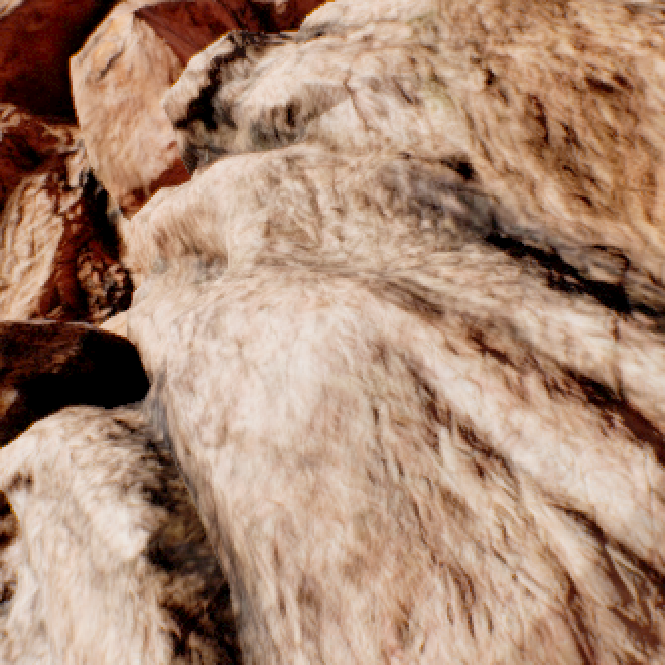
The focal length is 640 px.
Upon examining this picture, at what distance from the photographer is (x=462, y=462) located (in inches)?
96.7

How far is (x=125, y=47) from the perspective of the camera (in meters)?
28.6

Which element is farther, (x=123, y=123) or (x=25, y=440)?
(x=123, y=123)

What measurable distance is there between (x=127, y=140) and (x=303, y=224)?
29.1 meters

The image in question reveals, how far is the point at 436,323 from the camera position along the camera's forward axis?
276 cm

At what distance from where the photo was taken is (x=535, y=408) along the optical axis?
2514mm

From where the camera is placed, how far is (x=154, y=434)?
386 centimetres

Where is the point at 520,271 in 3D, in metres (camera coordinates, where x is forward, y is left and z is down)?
(3.00, -0.82, -0.30)

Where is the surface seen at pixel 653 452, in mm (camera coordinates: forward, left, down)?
(2363, -1032, 366)

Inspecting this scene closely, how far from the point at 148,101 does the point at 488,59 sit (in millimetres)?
28136

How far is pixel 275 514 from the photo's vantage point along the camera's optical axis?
2.50 meters

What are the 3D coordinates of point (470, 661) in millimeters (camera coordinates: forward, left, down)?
(2200, -396, 976)

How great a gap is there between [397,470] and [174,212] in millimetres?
3336

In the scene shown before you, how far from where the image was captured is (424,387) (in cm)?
260

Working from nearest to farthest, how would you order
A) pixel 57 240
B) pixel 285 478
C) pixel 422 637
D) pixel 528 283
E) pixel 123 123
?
pixel 422 637
pixel 285 478
pixel 528 283
pixel 123 123
pixel 57 240

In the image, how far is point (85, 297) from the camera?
110 feet

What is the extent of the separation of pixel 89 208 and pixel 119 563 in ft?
112

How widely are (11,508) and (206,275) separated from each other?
2120 mm

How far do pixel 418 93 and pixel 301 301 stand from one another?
1.65 m

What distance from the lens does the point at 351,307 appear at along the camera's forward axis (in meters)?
2.83

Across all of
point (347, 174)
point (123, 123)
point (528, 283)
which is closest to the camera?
point (528, 283)

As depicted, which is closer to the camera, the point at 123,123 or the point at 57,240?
the point at 123,123

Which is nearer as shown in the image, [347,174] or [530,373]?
[530,373]
